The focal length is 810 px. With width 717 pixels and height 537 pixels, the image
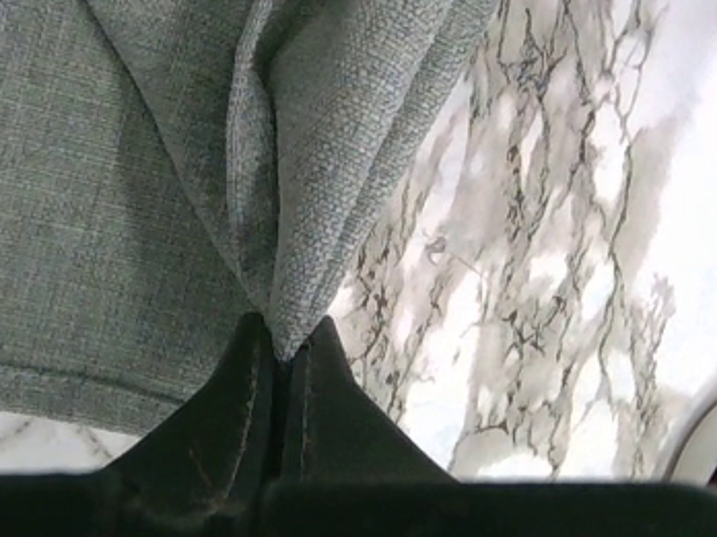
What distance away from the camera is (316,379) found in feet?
0.358

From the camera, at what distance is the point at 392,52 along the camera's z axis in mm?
128

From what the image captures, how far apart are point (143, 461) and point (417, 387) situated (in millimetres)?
168

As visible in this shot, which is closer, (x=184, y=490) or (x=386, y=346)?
(x=184, y=490)

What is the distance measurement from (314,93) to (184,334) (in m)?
0.079

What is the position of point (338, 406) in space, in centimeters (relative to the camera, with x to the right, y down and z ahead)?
(-0.2, 1.7, 10.0)

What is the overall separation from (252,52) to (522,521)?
5.03 inches

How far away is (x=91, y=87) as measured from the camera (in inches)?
6.29

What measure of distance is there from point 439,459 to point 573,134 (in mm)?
110

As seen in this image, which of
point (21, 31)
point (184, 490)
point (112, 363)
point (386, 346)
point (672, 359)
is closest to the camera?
point (184, 490)

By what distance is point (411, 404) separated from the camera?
0.245 meters

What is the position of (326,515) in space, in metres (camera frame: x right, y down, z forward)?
(-0.001, 0.010, 0.033)

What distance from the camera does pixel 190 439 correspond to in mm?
89

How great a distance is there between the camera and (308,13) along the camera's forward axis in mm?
146

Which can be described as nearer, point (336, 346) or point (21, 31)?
point (336, 346)

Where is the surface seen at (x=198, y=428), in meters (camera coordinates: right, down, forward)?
(-0.018, 0.018, 0.092)

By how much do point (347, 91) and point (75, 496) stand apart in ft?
0.330

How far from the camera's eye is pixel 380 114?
0.423 feet

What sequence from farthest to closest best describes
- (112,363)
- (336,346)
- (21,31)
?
(112,363)
(21,31)
(336,346)

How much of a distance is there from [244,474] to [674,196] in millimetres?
225

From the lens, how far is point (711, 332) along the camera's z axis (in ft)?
1.024

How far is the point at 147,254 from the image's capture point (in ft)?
0.594

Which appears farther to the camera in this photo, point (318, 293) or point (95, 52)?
point (95, 52)
